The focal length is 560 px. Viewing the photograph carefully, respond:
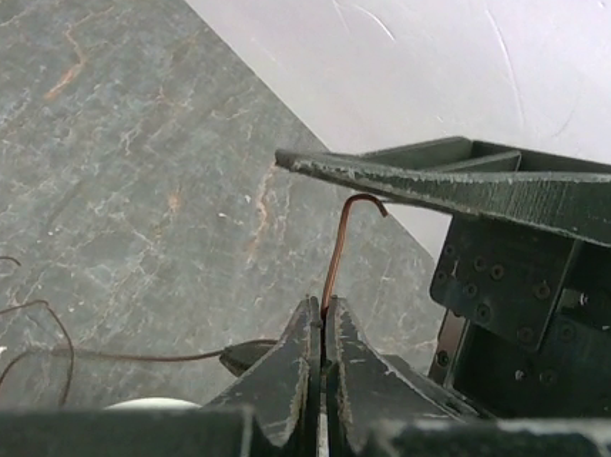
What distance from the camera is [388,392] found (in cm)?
8.5

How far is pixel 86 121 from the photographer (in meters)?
0.611

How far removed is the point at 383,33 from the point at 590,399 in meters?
0.657

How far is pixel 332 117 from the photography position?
2.734 ft

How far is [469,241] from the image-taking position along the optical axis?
0.194m

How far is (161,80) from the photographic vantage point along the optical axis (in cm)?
70.1

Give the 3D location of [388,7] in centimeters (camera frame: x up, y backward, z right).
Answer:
(28.3, -71.6, 10.6)

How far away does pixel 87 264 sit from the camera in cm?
53.0

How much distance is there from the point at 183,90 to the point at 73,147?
0.177m

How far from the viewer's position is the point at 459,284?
0.196 m

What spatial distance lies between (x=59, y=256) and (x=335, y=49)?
46.4cm

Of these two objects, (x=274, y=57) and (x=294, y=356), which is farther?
(x=274, y=57)

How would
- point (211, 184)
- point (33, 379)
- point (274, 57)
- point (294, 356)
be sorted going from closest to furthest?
1. point (294, 356)
2. point (33, 379)
3. point (211, 184)
4. point (274, 57)

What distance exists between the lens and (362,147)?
83.5cm

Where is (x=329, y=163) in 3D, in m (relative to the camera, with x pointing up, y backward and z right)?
(0.018, -0.150, 0.007)

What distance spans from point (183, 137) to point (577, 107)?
0.477m

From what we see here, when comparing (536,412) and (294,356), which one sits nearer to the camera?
(294,356)

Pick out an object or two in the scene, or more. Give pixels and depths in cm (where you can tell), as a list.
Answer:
- grey table (83, 70): 64.4 cm
- cable (338, 249)
